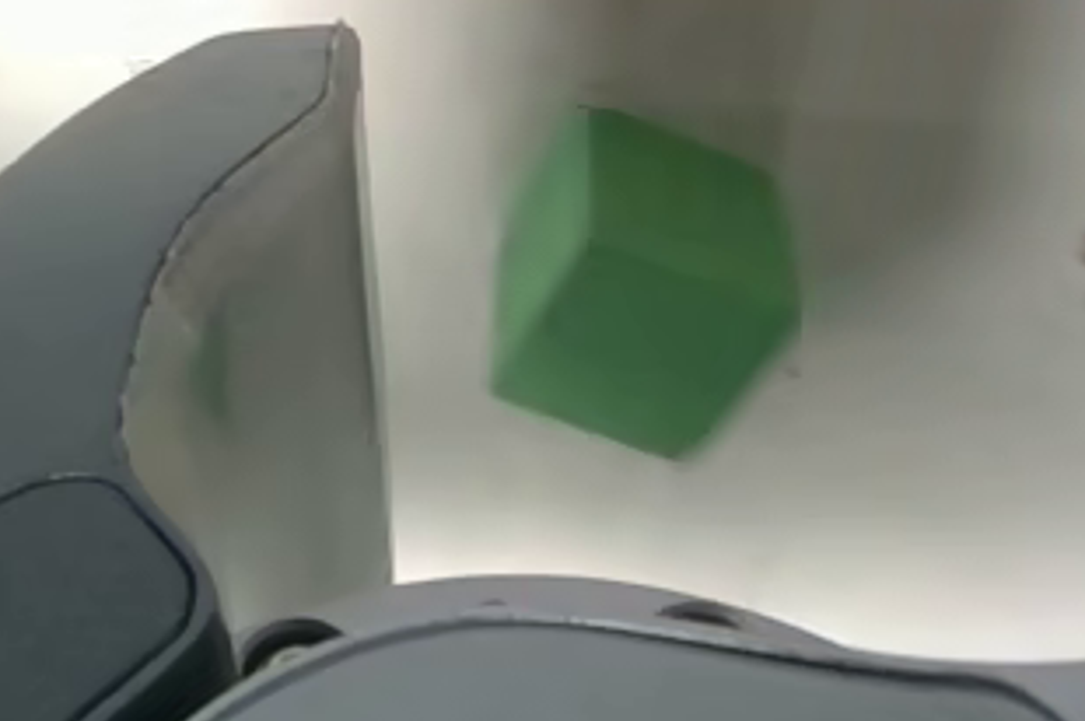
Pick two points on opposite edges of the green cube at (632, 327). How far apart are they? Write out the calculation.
True size ≈ 5.5 cm
Endpoints: (594, 432), (699, 143)
Size in the image = √((699 - 594)² + (432 - 143)²) = 307 px
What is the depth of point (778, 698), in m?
0.057
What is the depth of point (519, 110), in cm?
25.1
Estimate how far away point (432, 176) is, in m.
0.262
